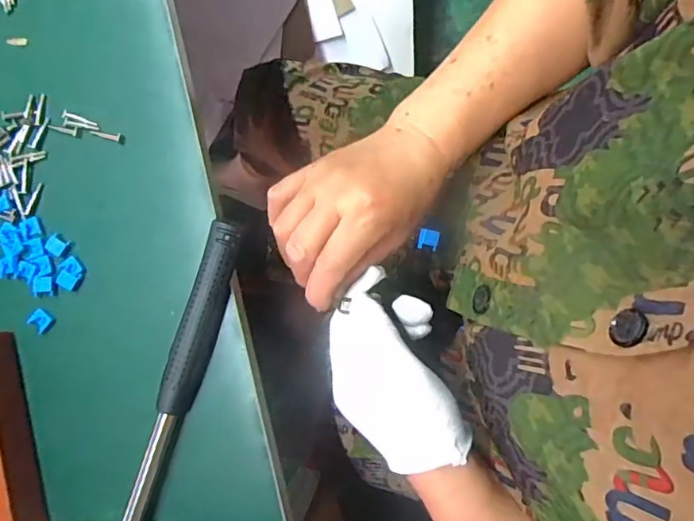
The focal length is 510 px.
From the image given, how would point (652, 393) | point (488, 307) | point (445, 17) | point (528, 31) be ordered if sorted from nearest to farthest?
point (652, 393) < point (488, 307) < point (528, 31) < point (445, 17)

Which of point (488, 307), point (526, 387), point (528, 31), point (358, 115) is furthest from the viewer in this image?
point (358, 115)

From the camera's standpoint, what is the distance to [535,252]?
0.272m

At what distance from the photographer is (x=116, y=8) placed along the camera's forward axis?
387 mm

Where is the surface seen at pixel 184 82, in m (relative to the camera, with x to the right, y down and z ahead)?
(-0.120, -0.132, 0.379)

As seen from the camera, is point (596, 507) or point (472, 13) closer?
point (596, 507)

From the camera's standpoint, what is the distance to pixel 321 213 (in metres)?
0.331

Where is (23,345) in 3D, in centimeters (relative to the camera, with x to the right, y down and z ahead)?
(-22.8, 6.0, 36.1)

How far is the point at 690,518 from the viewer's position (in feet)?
0.621

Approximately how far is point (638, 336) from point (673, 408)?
3.1 centimetres

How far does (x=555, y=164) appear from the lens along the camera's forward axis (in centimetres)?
26.6

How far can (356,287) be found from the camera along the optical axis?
1.121ft

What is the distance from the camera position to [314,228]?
0.331 m

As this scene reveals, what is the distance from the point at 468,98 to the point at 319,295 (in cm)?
17.2

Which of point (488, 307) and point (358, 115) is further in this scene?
point (358, 115)

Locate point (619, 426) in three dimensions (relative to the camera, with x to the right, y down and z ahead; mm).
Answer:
(118, 72, 222)

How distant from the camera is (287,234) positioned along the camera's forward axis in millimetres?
338

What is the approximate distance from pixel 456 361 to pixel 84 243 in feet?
0.941

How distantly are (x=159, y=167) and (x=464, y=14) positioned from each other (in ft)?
3.382

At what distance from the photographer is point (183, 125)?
0.374 metres

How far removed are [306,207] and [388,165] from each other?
62 millimetres

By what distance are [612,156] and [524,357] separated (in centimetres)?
11.0

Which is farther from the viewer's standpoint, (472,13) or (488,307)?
(472,13)
